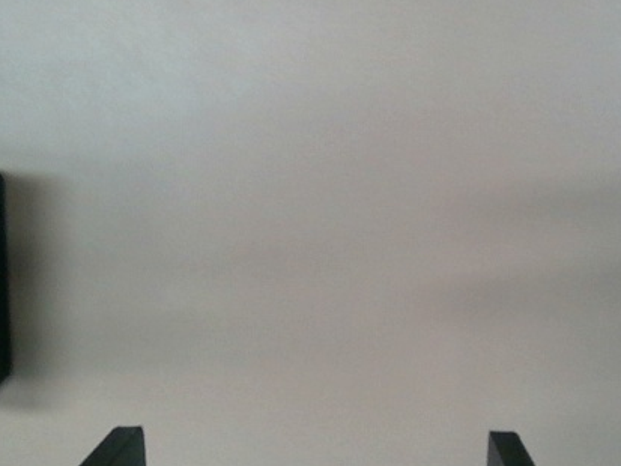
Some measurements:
The distance between the lens and the spot at (462,208) is 0.523 meters.
The camera sees the spot at (611,111) at a depth of 0.485 meters.
From where the picture was taken, the spot at (215,266) is about 0.571 meters away.
Comparing how far the spot at (388,211) and the spot at (29,442) are from the camera, the nearer is the spot at (388,211).
The spot at (280,316) is at a depth of 0.572 meters.
